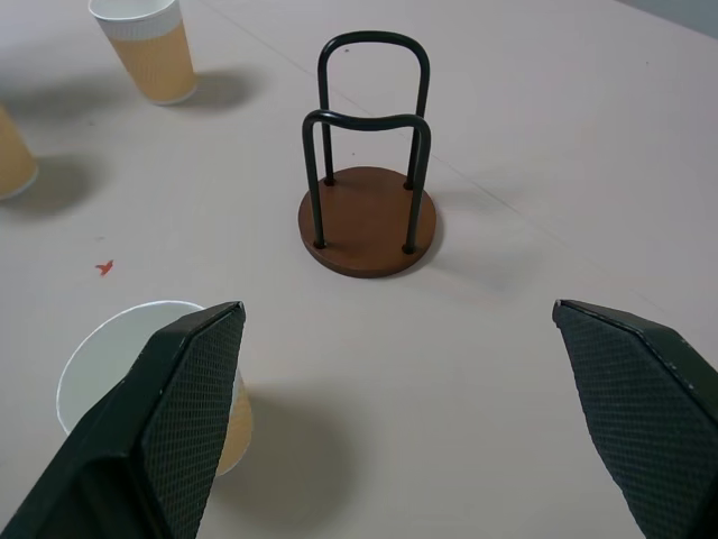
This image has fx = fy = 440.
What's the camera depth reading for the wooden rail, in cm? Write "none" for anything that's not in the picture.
none
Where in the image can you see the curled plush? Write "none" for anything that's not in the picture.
none
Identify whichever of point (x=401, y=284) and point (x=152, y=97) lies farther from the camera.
Of point (x=401, y=284) and point (x=152, y=97), the camera is farther from point (x=152, y=97).
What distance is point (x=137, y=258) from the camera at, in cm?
From the look of it, point (x=137, y=258) is 31.4 cm from the camera.
